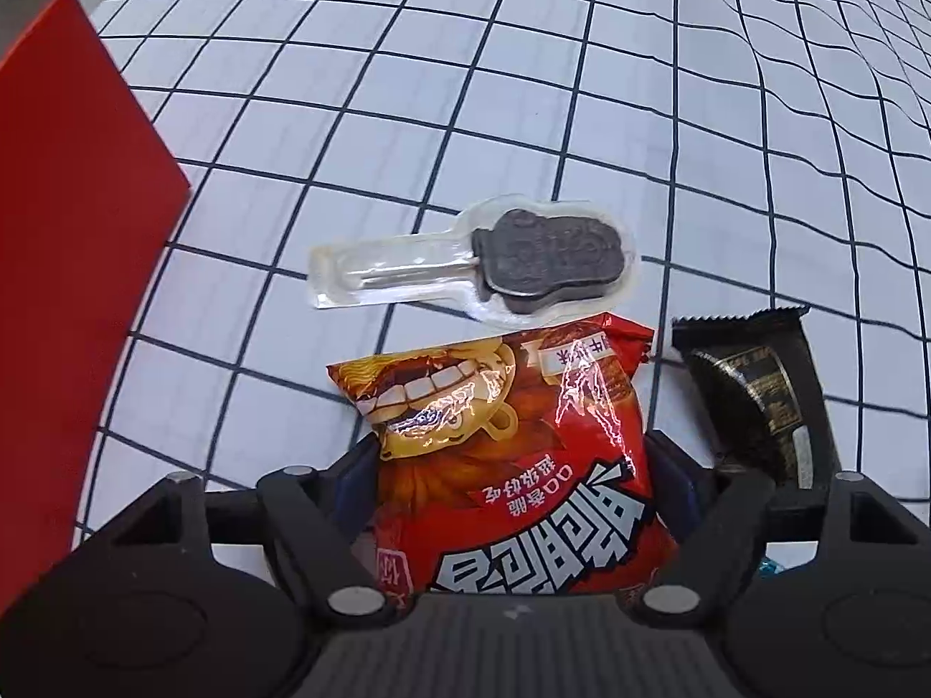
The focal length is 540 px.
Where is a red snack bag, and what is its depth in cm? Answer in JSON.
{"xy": [514, 482], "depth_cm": 12.8}
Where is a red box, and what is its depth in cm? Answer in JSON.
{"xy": [64, 187], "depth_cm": 11.2}
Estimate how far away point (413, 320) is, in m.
0.178
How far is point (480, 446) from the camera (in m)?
0.130
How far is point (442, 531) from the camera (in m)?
0.125
